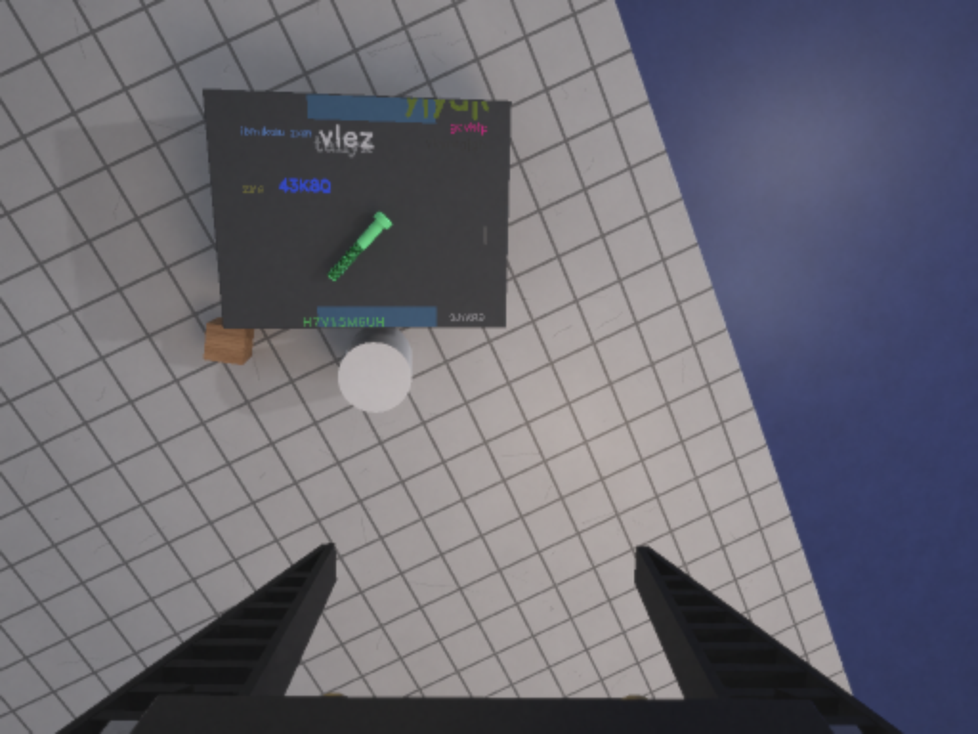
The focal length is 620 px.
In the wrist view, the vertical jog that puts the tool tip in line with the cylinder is 4 mm up.
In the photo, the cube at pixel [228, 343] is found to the left of the gripper.
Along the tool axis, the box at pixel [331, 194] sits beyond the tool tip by 197 mm.
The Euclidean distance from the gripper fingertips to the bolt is 216 mm.
